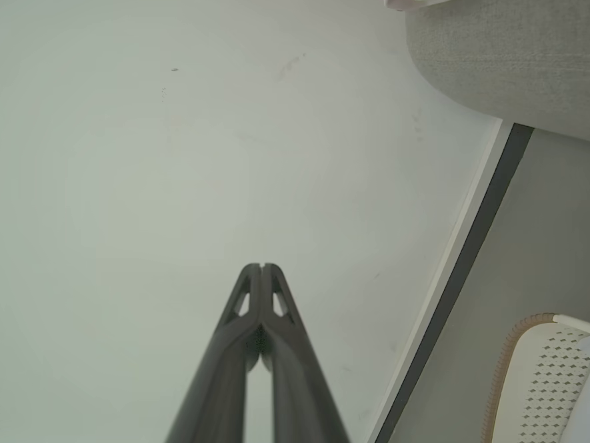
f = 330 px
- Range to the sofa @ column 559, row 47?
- Maybe 19.8 cm.
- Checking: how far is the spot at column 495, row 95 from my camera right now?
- Somewhere near 28.7 cm.
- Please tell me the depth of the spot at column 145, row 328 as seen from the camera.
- I'd say 64.3 cm.
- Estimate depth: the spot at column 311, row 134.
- The spot at column 311, row 134 sits about 54.6 cm away.
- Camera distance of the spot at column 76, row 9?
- About 42.8 cm.
